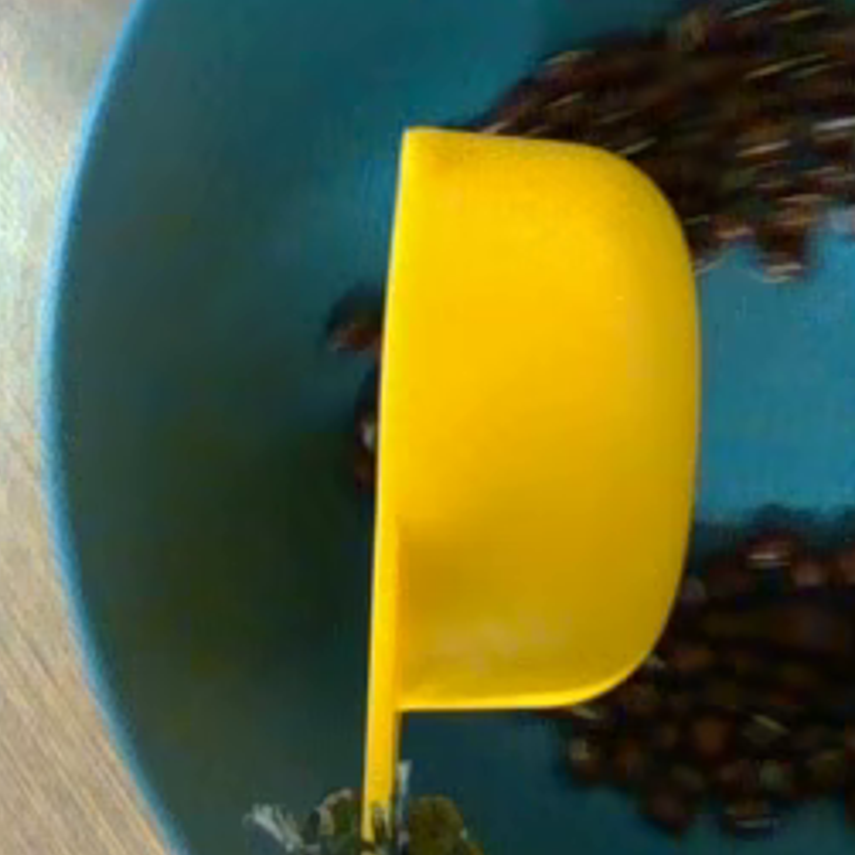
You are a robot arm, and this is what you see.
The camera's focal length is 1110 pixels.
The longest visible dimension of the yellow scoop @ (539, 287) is 2.2 inches.
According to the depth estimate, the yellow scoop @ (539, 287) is 4.1 inches from the camera.
